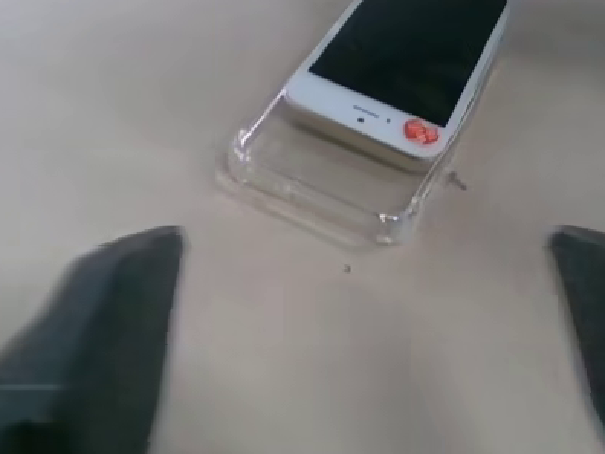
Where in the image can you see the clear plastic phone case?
[323, 171]

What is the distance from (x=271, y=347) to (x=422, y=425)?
1.37 inches

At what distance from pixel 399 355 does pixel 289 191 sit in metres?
0.05

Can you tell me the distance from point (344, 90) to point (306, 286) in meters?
0.07

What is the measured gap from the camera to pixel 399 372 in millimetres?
129

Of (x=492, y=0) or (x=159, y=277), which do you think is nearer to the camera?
(x=159, y=277)

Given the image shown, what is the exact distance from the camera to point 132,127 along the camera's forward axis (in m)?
0.17

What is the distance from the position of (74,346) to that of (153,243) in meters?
0.03

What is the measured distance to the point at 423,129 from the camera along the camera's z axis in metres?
0.17

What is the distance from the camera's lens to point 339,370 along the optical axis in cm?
12.7

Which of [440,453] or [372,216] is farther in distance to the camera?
[372,216]

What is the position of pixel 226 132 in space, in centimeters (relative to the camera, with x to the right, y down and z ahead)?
(-2.2, -2.8, 17.5)

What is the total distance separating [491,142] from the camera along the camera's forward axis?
188 mm

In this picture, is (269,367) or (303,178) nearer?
(269,367)

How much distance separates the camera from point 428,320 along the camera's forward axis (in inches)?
5.53

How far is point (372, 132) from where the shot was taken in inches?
6.62

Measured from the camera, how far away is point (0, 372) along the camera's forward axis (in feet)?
0.21

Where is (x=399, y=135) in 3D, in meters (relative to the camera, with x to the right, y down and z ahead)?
(0.027, -0.026, 0.169)
